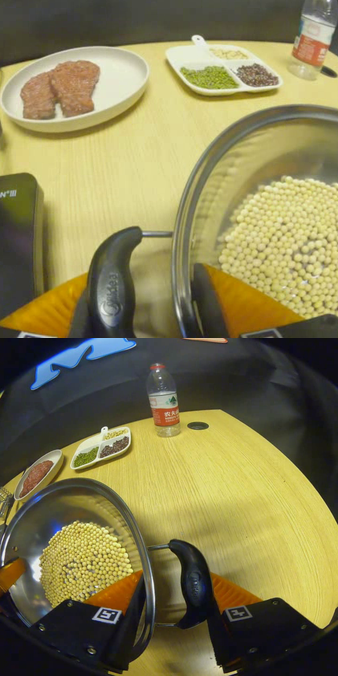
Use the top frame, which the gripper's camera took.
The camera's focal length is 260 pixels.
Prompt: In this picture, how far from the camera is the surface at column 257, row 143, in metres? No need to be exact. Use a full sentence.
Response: Along the camera's viewing axis, the surface at column 257, row 143 is 0.20 m out.

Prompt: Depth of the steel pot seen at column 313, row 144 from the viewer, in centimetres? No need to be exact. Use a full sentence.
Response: Measured from the camera, the steel pot seen at column 313, row 144 is 22 cm away.

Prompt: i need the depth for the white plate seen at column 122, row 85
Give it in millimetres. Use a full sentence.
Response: The camera sees the white plate seen at column 122, row 85 at a depth of 357 mm.

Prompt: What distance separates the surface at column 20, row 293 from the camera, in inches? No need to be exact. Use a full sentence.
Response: The camera sees the surface at column 20, row 293 at a depth of 5 in.

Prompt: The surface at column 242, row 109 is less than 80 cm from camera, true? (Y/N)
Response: Y

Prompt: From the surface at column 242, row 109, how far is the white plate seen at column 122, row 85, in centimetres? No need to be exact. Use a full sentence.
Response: Going straight from the surface at column 242, row 109 to the white plate seen at column 122, row 85 covers 18 cm.

